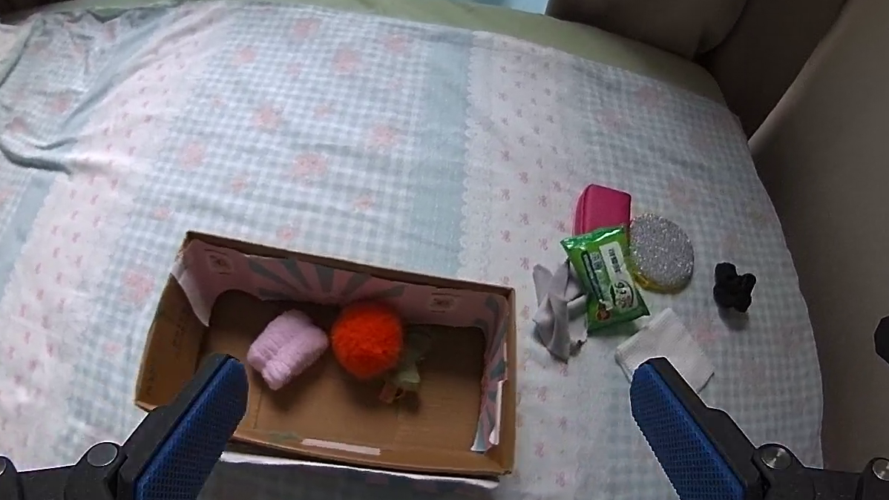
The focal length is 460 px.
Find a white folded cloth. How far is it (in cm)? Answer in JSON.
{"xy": [667, 346], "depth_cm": 49.3}
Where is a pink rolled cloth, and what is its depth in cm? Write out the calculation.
Position in the image: (286, 349)
Edge pixels: (264, 327), (306, 369)
Apparent size = sqrt((306 - 264)**2 + (369 - 327)**2) = 59 px
Actual size ~ 5.7 cm
Distance from the camera = focal length * actual size / apparent size = 460 * 5.7 / 59 = 44.4 cm
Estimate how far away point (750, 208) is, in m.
0.63
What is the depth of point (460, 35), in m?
0.74
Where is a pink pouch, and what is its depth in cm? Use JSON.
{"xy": [603, 208], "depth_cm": 54.9}
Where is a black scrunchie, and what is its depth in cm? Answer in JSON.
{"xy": [734, 286], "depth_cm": 50.7}
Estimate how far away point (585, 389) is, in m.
0.47
